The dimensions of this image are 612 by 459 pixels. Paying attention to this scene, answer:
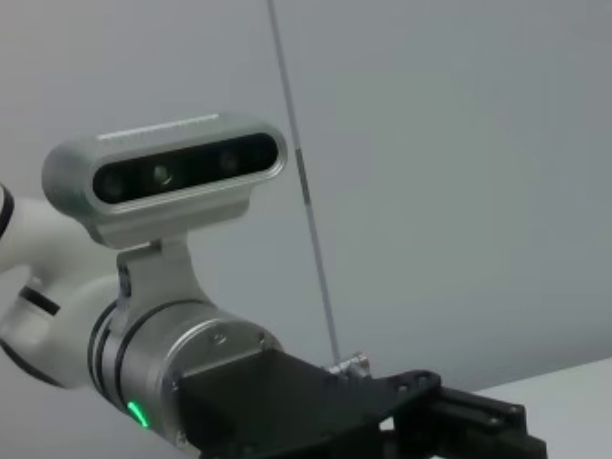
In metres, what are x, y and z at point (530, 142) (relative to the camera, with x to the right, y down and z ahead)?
(0.178, -0.069, 0.861)

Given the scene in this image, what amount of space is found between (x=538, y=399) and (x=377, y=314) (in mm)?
140

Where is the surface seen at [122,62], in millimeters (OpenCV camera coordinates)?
(-130, -119, 806)

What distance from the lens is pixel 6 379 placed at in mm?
820

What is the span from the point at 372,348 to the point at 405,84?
0.207m

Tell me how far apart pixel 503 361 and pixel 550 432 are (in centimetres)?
14.9

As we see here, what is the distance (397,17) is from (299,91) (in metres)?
0.095

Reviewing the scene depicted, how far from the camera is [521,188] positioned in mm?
864

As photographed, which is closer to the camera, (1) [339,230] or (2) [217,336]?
(2) [217,336]

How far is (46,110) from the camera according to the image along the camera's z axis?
0.803 m

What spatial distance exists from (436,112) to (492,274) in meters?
0.137

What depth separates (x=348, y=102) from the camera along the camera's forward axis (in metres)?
0.833

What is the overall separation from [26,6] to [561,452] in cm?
47.5

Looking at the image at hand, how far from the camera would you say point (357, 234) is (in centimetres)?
84.7

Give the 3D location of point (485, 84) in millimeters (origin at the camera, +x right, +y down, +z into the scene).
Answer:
(139, -113, 850)

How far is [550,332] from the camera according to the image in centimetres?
88.2

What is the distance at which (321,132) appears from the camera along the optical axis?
833 mm

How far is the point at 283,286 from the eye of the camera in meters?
0.844

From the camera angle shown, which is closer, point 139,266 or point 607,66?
point 139,266

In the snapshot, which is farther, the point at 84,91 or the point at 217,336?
the point at 84,91

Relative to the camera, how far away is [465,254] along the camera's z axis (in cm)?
86.3
